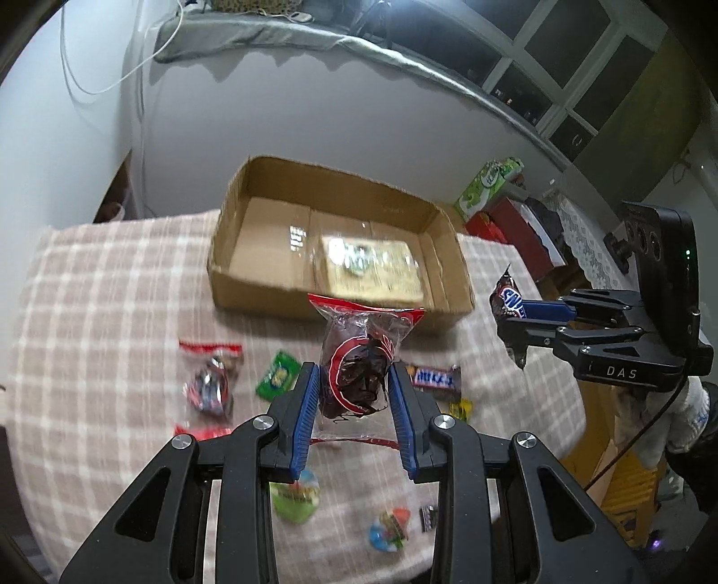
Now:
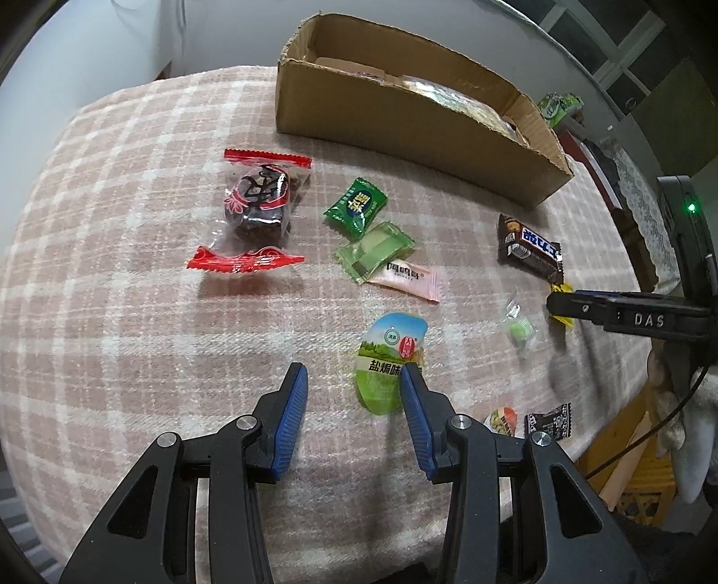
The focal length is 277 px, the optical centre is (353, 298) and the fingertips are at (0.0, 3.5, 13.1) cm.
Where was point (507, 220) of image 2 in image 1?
[404, 366]
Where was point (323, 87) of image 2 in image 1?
[243, 290]
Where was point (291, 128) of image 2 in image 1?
[226, 306]
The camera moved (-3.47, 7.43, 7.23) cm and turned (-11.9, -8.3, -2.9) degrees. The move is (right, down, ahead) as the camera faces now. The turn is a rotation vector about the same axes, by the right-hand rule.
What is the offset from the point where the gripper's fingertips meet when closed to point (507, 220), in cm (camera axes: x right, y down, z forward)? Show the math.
In image 1: (404, 366)
Lens distortion: too large to triangulate
Estimated depth ~ 18.5 cm
Right of the camera ~ 11.9 cm
Down from the camera ~ -6.1 cm
Offset = (right, down, depth) - fingertips = (11.9, -6.1, 18.5) - (0.0, 3.5, 13.1) = (11.9, -9.6, 5.4) cm
If I closed now, would that point be between the fingertips? no
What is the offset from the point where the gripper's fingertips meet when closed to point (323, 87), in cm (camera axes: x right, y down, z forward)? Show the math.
In image 1: (243, 290)
Lens distortion: too large to triangulate
Estimated depth ~ 13.1 cm
Right of the camera ~ -1.8 cm
Down from the camera ~ -12.8 cm
Offset = (right, down, depth) - fingertips = (-1.8, -12.8, 13.1) - (0.0, 3.5, 13.1) = (-1.8, -16.3, 0.0) cm
If I closed now, would that point be between the fingertips? no
